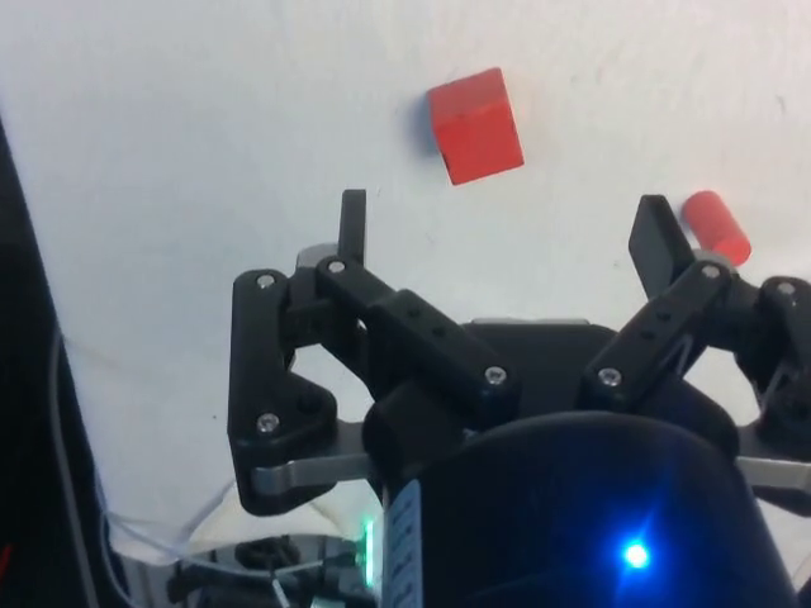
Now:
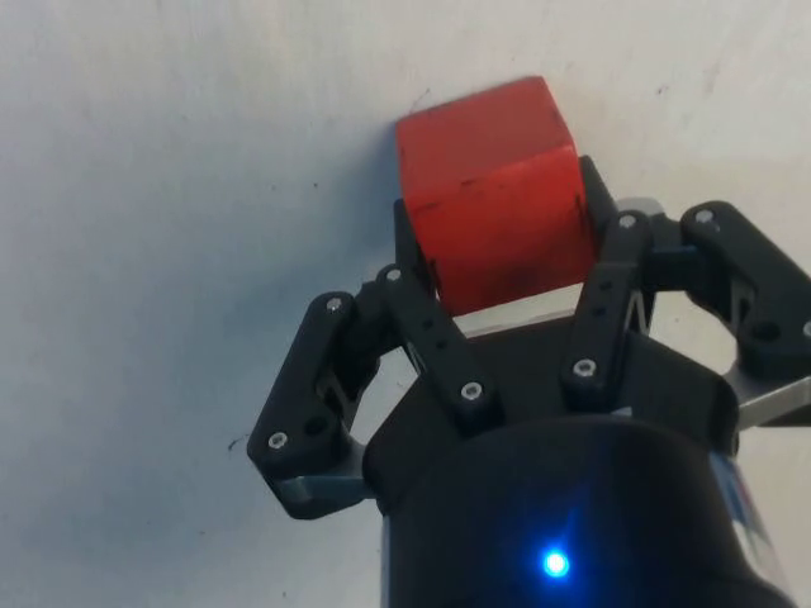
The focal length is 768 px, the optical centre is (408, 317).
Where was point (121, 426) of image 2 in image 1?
[271, 242]
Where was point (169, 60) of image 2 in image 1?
[336, 41]
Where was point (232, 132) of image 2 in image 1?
[359, 79]
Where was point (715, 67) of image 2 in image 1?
[602, 69]
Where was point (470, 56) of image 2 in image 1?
[480, 52]
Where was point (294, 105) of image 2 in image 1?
[391, 68]
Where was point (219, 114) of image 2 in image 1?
[355, 70]
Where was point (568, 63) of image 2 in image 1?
[528, 60]
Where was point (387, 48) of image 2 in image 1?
[439, 44]
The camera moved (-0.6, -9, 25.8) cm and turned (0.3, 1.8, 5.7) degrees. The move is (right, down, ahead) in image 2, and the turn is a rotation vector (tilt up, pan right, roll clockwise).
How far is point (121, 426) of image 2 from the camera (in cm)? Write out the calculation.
In image 1: (271, 242)
Lens distortion: small
With the camera's turn undone = (271, 242) rotated by (-0.3, -1.8, -5.7) degrees = (239, 261)
Shift in y = 261 - 426 = -165 px
Pixels from centre = 261 - 317 = -56 px
Depth = (focal length * move down - pixels from centre * move ahead) / shift = (768 * (-9) - (-56) * 25.8) / (-165) = (-6912 - (-1444.8)) / (-165) = -5467.2 / (-165) = 33.1 cm
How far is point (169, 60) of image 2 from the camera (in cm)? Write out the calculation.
In image 1: (336, 41)
Lens distortion: small
With the camera's turn undone = (336, 41) rotated by (-0.3, -1.8, -5.7) degrees = (285, 54)
Shift in x = 285 - 169 = 116 px
Pixels from centre = 285 - 408 = -123 px
Depth = (focal length * move right - pixels from centre * move ahead) / shift = (768 * (-0.6) - (-123) * 25.8) / 116 = (-460.8 - (-3173.4)) / 116 = 2712.6 / 116 = 23.4 cm
